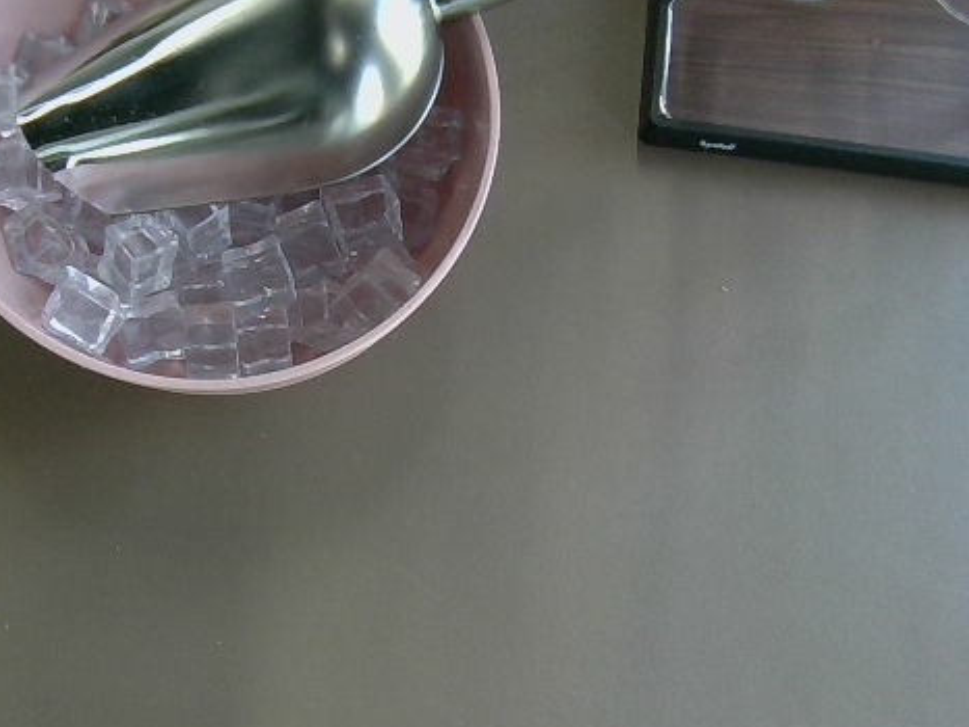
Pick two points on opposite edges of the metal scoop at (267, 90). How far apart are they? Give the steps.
Physical size ≈ 15.0 cm
Edge pixels: (19, 122), (441, 68)
Apparent size = √((441 - 19)² + (122 - 68)²) = 425 px
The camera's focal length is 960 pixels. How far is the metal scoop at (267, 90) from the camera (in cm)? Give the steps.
Distance from the camera = focal length × physical size / apparent size = 960 × 15.0 / 425 = 33.9 cm
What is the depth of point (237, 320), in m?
0.360
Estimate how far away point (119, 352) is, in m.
0.353
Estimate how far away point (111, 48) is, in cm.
33.4
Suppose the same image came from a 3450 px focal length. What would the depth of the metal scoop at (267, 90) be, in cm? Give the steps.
Distance from the camera = focal length × physical size / apparent size = 3450 × 15.0 / 425 = 121.8 cm
